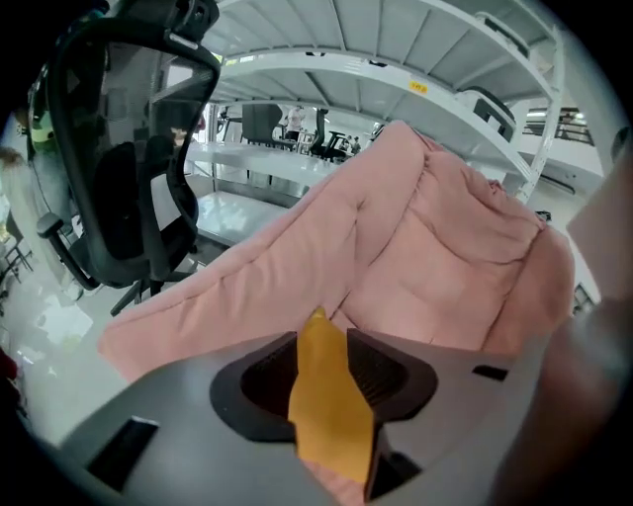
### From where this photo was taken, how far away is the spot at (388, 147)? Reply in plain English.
26.6 cm, roughly.

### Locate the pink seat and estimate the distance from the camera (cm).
(434, 257), 29.9 cm

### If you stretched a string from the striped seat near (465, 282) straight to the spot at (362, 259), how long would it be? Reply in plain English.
There isn't a striped seat in this view.

